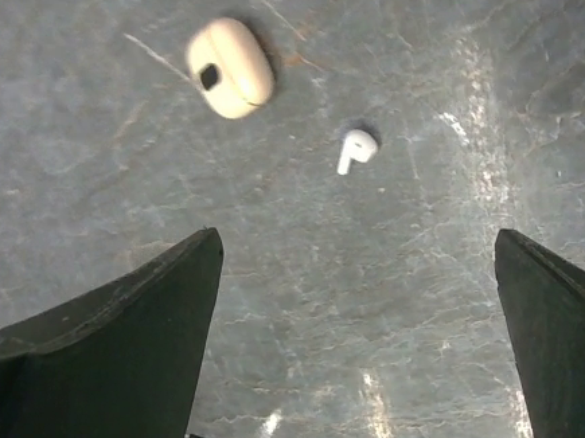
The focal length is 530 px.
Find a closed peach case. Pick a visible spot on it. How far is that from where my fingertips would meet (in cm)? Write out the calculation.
Where the fingertips would meet: pixel (357, 239), depth ≈ 14.9 cm
Closed peach case: pixel (230, 69), depth ≈ 28.5 cm
Ahead = object depth - fingertip depth = 28.5 - 14.9 = 13.6 cm
Right of the fingertips ≈ -7.1 cm
Down from the fingertips ≈ -7.4 cm
Distance = √(ahead² + right² + down²) = √(13.6² + (-7.1)² + (-7.4)²) = 17.0 cm
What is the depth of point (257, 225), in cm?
34.2
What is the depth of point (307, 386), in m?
0.364
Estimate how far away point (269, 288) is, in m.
0.354
